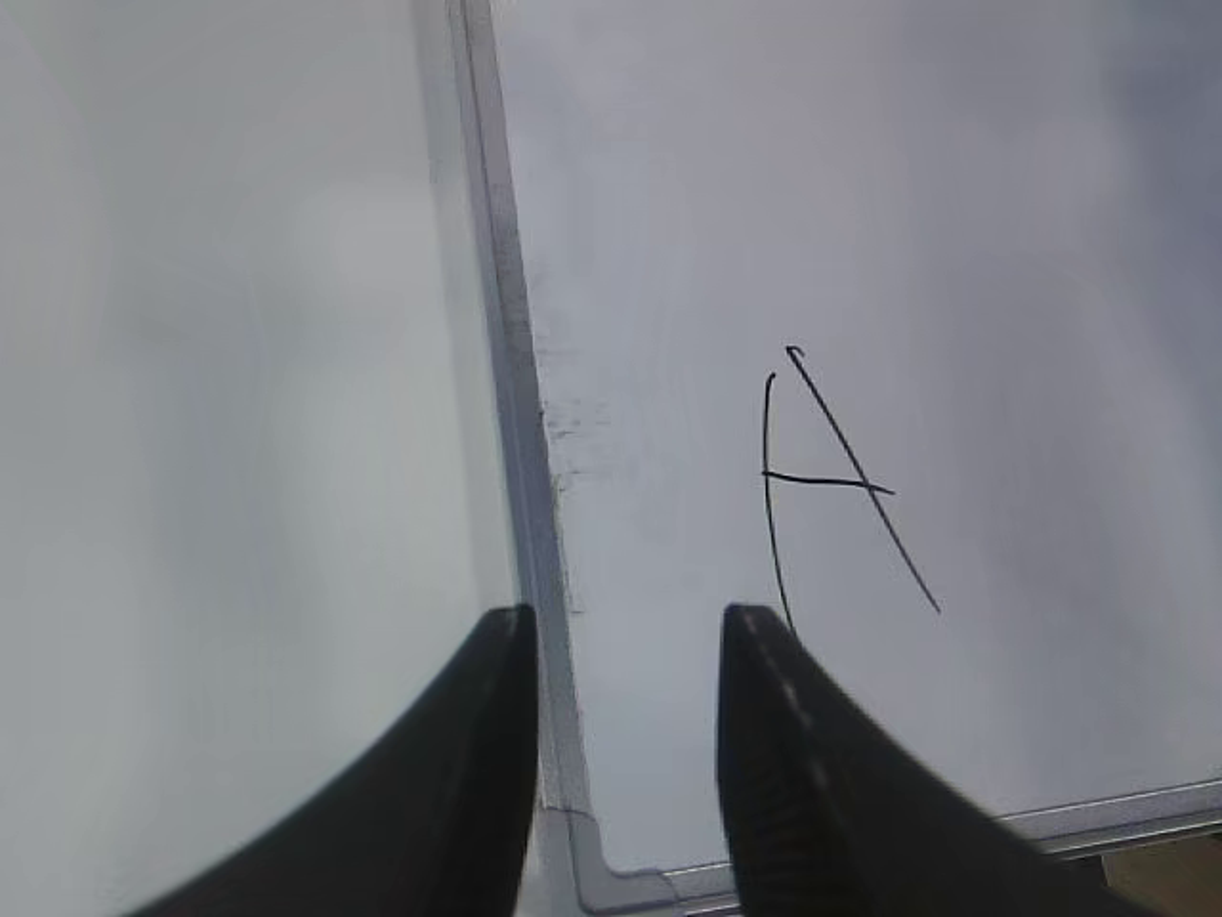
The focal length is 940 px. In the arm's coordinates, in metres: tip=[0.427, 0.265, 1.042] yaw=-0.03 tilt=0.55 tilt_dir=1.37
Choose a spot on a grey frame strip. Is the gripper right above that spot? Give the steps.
Grey frame strip: pixel (1079, 830)
Spot straight below the gripper: (554, 630)
Gap right in the image ≈ 0.195 m
Gap up in the image ≈ -0.069 m
Image right, in the arm's axes = (cos(yaw), sin(yaw)) = (cos(-0.03), sin(-0.03)) = (1.000, -0.030)
Image up, in the arm's axes = (-sin(yaw), cos(yaw)) = (0.030, 1.000)
Move = gap right × image right + gap up × image up = 0.195 × (1.000, -0.030) + (-0.069) × (0.030, 1.000) = (0.193, -0.075) m
New position = tip + move = (0.427, 0.265) + (0.193, -0.075) = (0.620, 0.190) m
Distance to move = √(0.193² + (-0.075)²) = 0.207 m
Lined up (within 0.02 m)? 0.207 ≥ 0.02, so no
